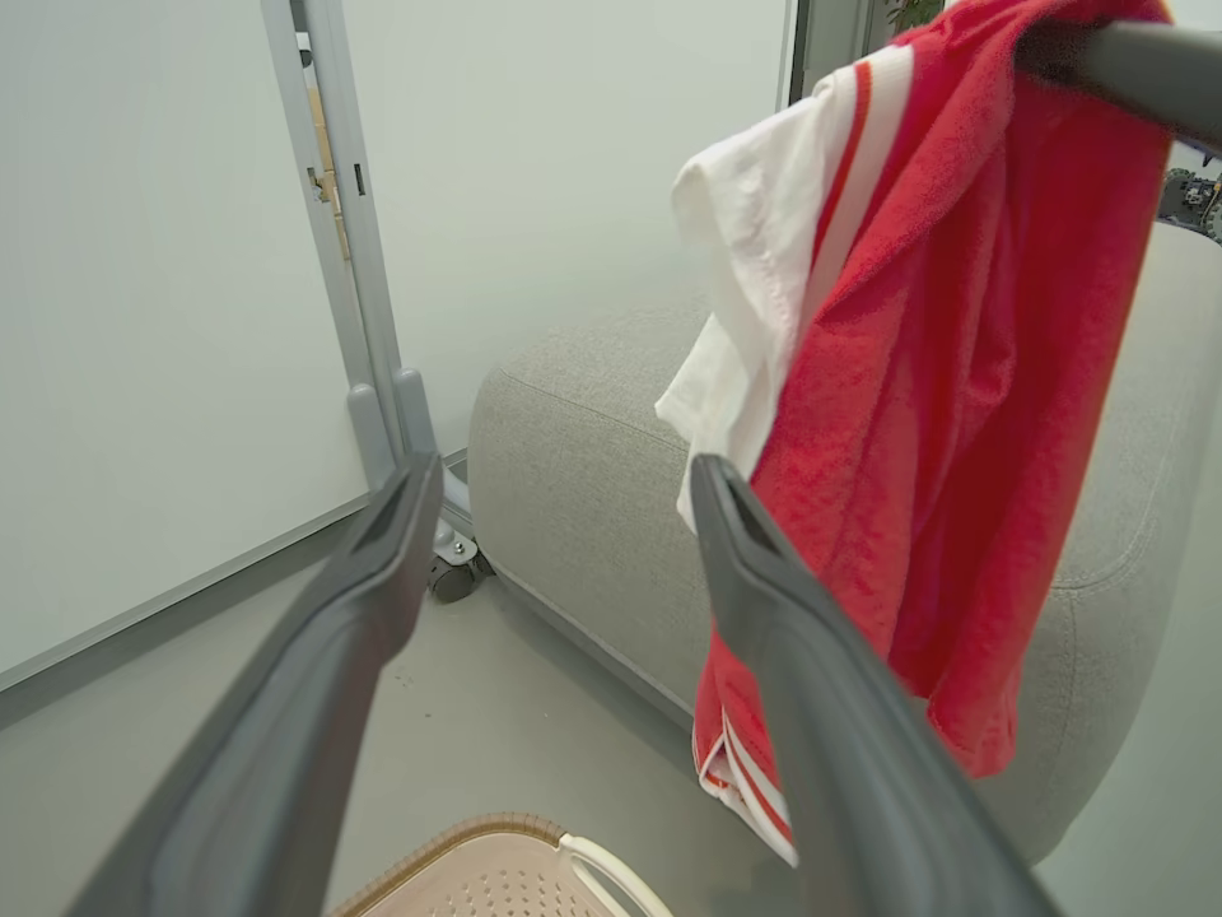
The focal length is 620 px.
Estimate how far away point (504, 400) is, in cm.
59.3
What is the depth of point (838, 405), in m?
0.149
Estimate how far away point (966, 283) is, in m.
0.152
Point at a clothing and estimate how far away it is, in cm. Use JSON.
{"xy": [934, 358], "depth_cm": 16.1}
